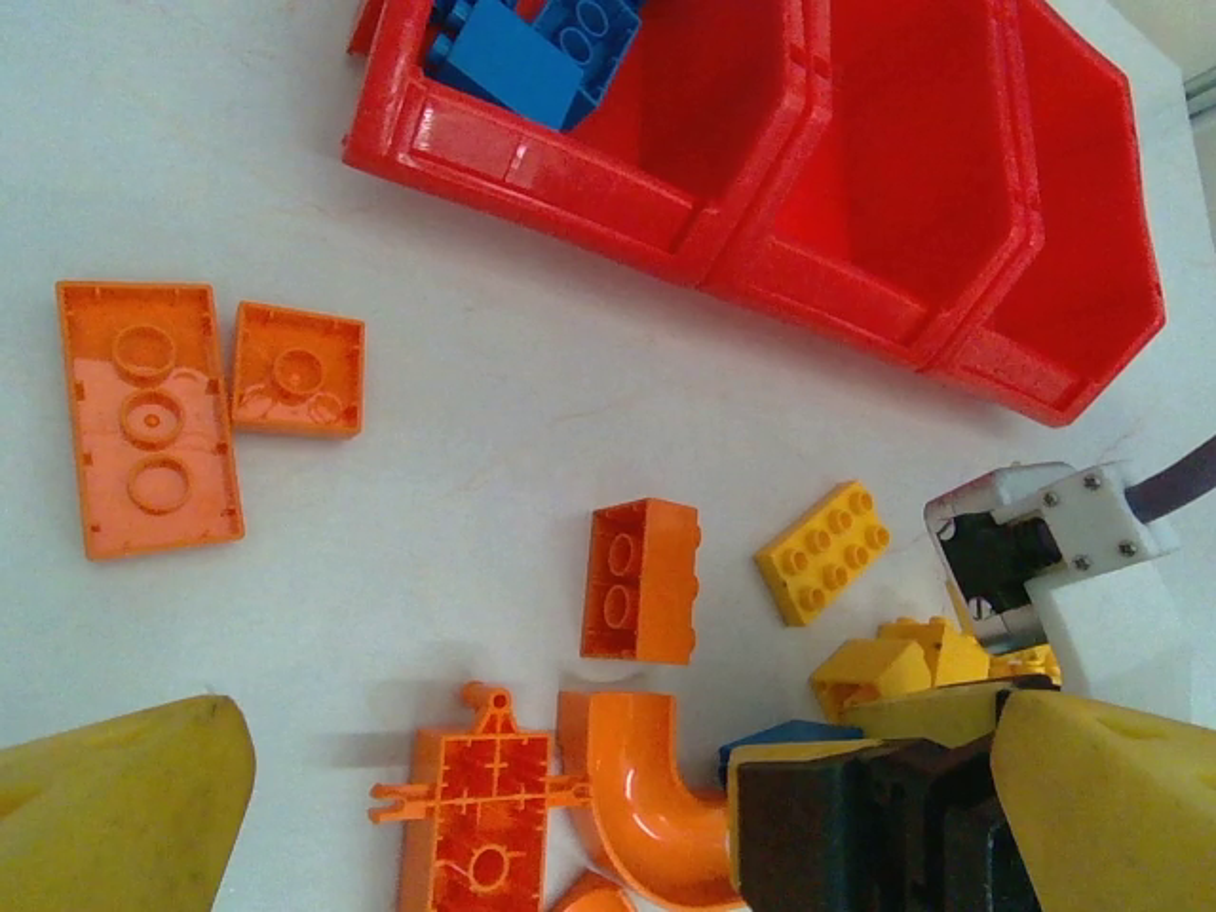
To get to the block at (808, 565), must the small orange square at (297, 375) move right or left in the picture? right
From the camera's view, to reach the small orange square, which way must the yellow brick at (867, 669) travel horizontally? left
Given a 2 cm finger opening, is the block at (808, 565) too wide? yep
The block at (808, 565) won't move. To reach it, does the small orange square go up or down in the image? down
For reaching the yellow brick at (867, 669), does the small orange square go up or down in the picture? down
